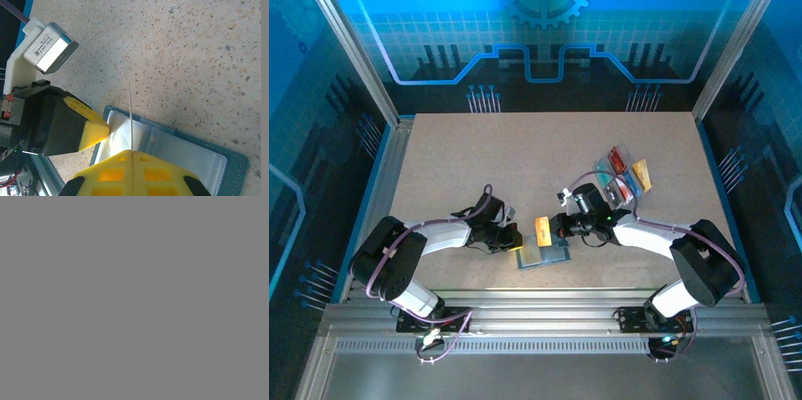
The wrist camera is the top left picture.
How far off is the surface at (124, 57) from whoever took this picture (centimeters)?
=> 20.0 centimeters
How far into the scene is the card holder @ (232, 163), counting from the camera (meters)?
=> 0.117 meters
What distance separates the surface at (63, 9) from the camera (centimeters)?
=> 31.9 centimeters
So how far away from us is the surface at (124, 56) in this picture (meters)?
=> 0.200 meters
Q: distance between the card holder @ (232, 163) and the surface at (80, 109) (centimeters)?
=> 14.6 centimeters
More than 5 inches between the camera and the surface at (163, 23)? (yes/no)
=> yes
